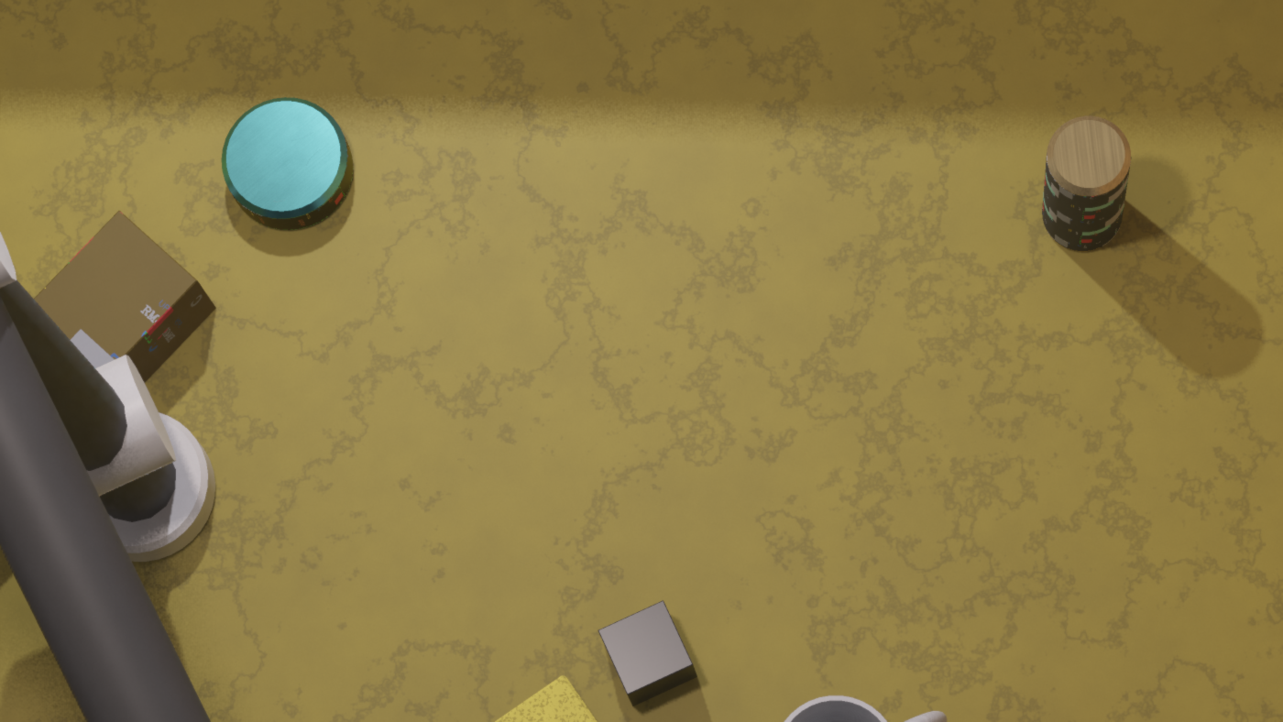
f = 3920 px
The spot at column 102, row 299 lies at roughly 8.4 feet from the camera.
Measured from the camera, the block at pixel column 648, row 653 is 8.2 feet away.
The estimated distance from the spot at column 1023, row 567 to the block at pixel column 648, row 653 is 0.8 feet.
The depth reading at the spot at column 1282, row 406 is 8.4 feet.
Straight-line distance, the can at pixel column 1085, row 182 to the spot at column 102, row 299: 2.1 feet.
